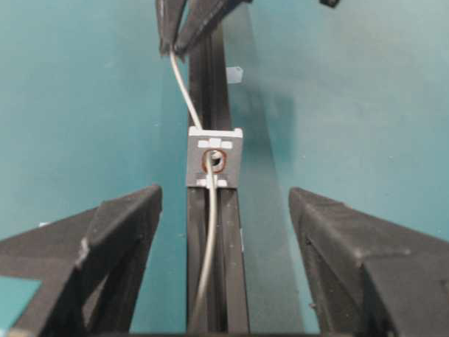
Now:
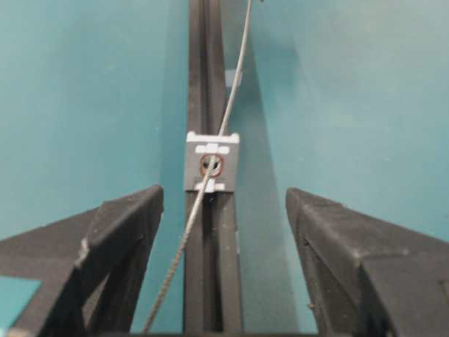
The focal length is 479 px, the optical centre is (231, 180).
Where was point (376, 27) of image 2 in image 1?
[377, 24]
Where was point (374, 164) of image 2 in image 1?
[379, 161]
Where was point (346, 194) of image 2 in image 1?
[350, 191]
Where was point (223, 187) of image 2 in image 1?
[226, 183]
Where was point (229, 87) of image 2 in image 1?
[230, 83]
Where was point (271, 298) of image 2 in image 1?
[276, 297]
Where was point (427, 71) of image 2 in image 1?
[430, 68]
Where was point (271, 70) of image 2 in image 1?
[272, 67]
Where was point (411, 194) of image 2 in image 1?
[416, 191]
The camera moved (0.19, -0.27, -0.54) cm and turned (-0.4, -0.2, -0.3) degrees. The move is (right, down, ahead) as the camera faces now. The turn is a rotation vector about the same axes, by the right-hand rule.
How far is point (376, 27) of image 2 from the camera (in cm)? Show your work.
In image 1: (377, 24)
Lens distortion: small
Corrected for the turn = (377, 24) rotated by (0.4, 0.2, 0.3) degrees = (380, 21)
Shift in y = 21 − 27 = -6 px, too small to triangulate
Depth by eye ≈ 37.0 cm
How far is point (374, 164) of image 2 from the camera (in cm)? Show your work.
In image 1: (379, 161)
Lens distortion: small
Corrected for the turn = (379, 161) rotated by (0.4, 0.2, 0.3) degrees = (381, 158)
Shift in x = 381 − 374 = 7 px, too small to triangulate
Depth by eye ≈ 26.5 cm
